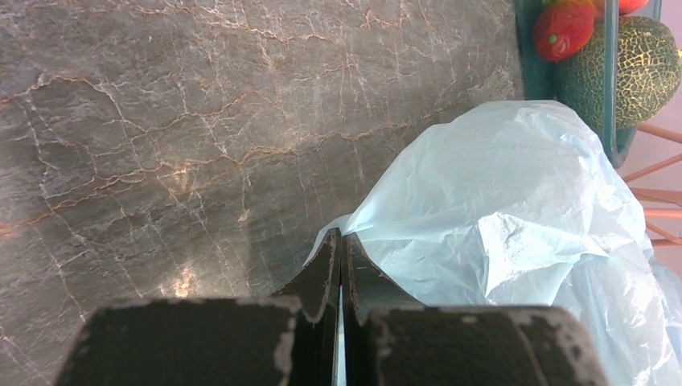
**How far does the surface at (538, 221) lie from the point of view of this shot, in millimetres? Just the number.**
169

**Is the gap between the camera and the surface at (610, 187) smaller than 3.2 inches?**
no

